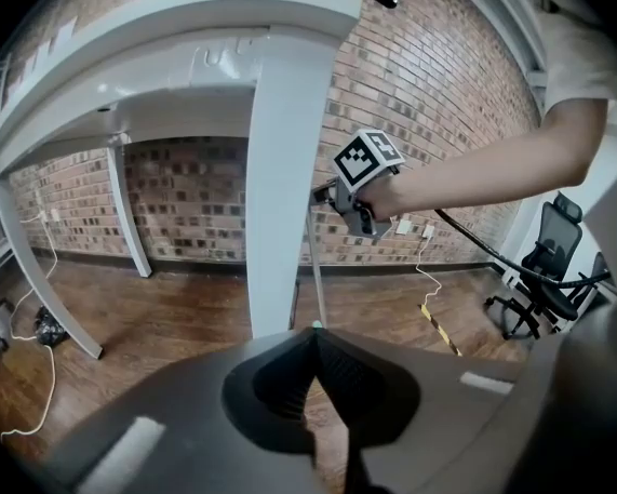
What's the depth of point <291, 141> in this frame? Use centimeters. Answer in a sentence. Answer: I'd estimate 10.5 centimeters.
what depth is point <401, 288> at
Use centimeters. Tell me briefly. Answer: Maybe 100.5 centimeters.
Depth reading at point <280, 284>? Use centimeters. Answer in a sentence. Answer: It's 17.1 centimeters away.
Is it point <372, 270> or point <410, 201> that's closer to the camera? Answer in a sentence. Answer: Point <410, 201> is closer.
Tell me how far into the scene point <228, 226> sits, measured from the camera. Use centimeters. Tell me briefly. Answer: Approximately 72.7 centimeters.
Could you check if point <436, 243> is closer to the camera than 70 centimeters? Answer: no
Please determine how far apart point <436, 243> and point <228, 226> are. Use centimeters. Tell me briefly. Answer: Just about 142.6 centimeters.
